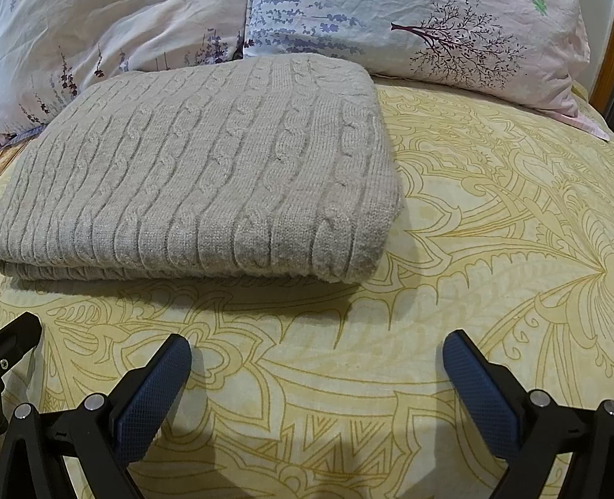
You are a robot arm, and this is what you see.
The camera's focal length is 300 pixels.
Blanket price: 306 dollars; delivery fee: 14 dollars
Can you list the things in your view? I can see a folded beige knitted blanket, pillows with plant prints, a yellow patterned bedspread and my black gripper fingers.
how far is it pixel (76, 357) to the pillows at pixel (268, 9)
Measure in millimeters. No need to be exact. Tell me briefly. Measured point to point, pixel (76, 357) and the pillows at pixel (268, 9) are 321 millimeters apart.
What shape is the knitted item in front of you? It is folded into a roughly rectangular shape with rounded corners.
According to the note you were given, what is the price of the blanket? 306 dollars
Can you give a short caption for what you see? Folded cable-knit blanket on a bed
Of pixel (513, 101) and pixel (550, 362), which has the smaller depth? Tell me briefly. The nearer to the camera, of pixel (513, 101) and pixel (550, 362), is pixel (550, 362).
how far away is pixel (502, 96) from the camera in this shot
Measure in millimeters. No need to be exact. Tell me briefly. Measured from the camera, pixel (502, 96) is 249 millimeters away.
